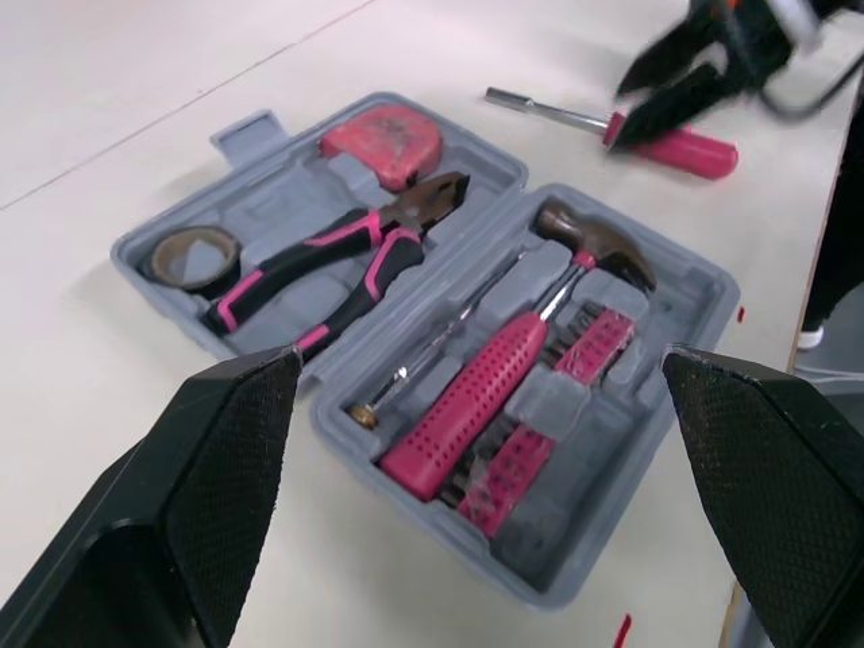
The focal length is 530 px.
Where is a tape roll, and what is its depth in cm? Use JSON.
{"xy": [196, 259], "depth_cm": 25.7}
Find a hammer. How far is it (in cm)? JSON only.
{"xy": [424, 458], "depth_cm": 20.2}
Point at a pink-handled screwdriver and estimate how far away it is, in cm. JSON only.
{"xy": [709, 158], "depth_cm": 34.2}
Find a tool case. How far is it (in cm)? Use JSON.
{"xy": [284, 192], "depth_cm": 29.3}
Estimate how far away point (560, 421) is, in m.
0.22
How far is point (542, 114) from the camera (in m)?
0.38
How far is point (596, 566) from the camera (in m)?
0.20
